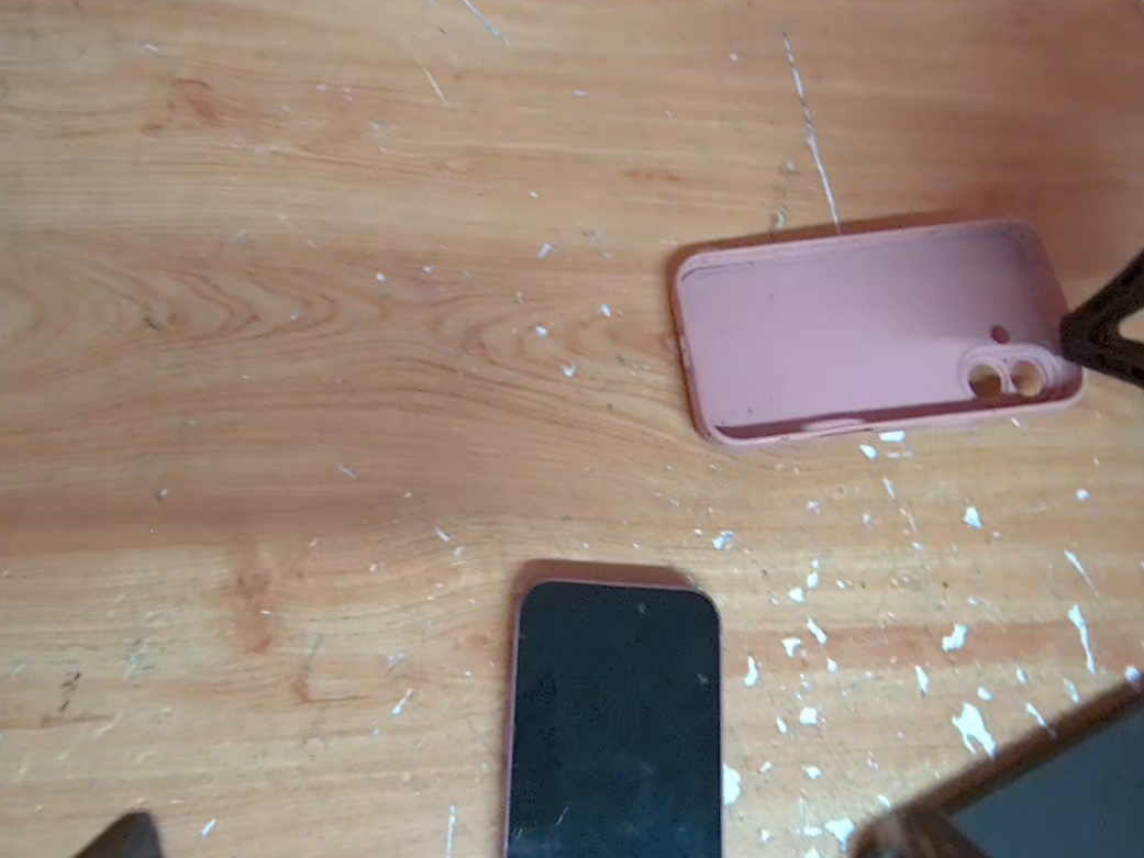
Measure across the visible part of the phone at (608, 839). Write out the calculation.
Physical span ≈ 7.0 cm
Edge pixels: (504, 839), (721, 839)
Span in pixels = 721 - 504 = 217 px
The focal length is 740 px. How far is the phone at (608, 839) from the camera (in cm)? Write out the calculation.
Depth = focal length × physical span / span in pixels = 740 × 7.0 / 217 = 23.9 cm
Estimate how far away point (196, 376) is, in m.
0.262
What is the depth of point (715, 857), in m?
0.237
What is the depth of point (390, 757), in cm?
24.0
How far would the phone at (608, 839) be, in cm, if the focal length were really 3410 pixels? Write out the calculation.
Depth = focal length × physical span / span in pixels = 3410 × 7.0 / 217 = 110.0 cm
